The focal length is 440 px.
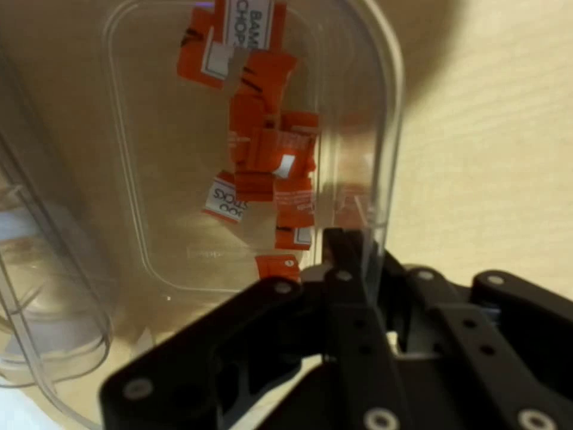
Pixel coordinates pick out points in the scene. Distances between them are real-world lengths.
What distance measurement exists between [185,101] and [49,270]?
13.7 cm

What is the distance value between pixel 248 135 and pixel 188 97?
1.47 inches

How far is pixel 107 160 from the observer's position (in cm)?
22.7

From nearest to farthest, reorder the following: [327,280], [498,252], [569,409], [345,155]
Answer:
[569,409] < [327,280] < [345,155] < [498,252]

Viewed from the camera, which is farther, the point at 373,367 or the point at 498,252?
the point at 498,252

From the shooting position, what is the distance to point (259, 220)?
0.249 meters

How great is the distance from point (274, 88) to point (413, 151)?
0.087 meters

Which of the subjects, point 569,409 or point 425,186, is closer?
point 569,409

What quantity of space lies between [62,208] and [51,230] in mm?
17

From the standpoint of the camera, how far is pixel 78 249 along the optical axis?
0.837ft

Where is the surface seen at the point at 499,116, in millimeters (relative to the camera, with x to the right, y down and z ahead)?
(110, -51, 229)

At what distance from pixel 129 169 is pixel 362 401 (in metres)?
0.193

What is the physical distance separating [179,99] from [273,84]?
50mm

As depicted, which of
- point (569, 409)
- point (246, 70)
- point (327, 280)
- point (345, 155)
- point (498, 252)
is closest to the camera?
point (569, 409)

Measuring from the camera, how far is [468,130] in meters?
0.232

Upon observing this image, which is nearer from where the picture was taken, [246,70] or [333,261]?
[333,261]

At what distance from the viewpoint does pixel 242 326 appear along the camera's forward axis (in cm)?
10.2

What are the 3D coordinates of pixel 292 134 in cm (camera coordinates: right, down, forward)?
(0.3, -3.8, 20.4)

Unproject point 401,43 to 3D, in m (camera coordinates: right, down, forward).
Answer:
(0.053, -0.080, 0.205)

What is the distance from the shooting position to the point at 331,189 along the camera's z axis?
0.789 feet

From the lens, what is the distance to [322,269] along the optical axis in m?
0.143

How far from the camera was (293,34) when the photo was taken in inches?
7.79

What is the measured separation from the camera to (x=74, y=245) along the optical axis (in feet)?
0.832
